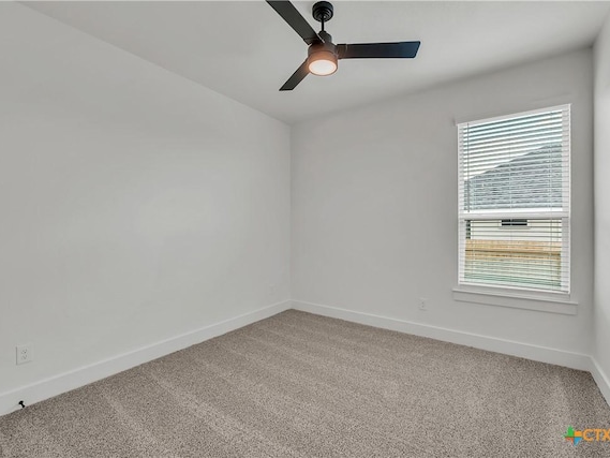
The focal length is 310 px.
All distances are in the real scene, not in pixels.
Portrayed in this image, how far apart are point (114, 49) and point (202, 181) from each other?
4.09 feet

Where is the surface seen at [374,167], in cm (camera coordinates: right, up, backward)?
(80, 70, -349)

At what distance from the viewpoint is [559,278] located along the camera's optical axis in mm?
2506

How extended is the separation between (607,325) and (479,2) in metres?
2.26

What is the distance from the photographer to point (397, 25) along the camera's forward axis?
2098mm

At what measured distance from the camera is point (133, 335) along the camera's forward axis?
8.50 ft

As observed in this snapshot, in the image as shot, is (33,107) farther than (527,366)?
No

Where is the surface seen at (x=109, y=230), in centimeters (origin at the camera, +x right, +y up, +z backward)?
(-153, -1, -243)

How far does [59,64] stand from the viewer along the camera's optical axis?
2173mm

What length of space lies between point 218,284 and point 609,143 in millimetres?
3419

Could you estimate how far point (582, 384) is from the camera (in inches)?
84.8

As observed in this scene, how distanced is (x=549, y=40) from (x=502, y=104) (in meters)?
0.55

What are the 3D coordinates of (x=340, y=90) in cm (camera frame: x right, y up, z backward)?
(37, 143, -315)

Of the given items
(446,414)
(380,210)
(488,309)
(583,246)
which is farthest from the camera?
(380,210)

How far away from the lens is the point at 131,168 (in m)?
2.57

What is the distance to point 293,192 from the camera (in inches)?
168

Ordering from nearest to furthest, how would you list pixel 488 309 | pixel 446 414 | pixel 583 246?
pixel 446 414 < pixel 583 246 < pixel 488 309

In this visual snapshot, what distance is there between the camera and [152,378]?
7.78 ft

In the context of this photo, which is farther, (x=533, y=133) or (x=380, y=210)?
(x=380, y=210)

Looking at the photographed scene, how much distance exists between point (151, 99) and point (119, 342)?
6.77 feet

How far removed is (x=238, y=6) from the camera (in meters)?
1.96

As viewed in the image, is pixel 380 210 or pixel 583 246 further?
pixel 380 210

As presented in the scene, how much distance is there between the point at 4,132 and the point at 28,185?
0.33 metres
